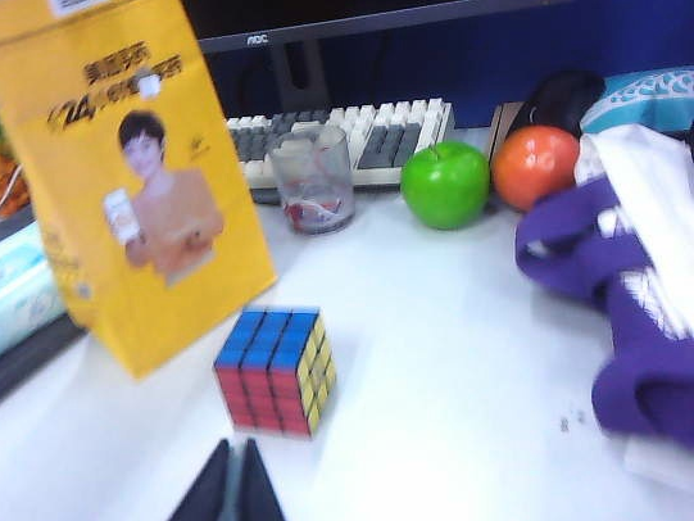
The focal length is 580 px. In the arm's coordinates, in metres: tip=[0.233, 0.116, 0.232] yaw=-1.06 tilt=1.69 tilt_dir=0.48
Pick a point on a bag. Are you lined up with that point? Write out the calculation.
Bag: at (91, 64)
Spot straight below the gripper: below the image
Gap right in the image ≈ -0.125 m
Gap up in the image ≈ 0.326 m
Image right, in the arm's axes = (cos(yaw), sin(yaw)) = (cos(-1.06), sin(-1.06)) = (0.489, -0.872)
Image up, in the arm's axes = (-sin(yaw), cos(yaw)) = (0.872, 0.489)
Move = gap right · image right + gap up · image up = -0.125 · (0.489, -0.872) + 0.326 · (0.872, 0.489) = (0.223, 0.268) m
New position = tip + move = (0.233, 0.116) + (0.223, 0.268) = (0.456, 0.384) m
Length of the move = √(0.223² + 0.268²) = 0.349 m
Lined up (within 0.02 m)? 0.349 ≥ 0.02, so no
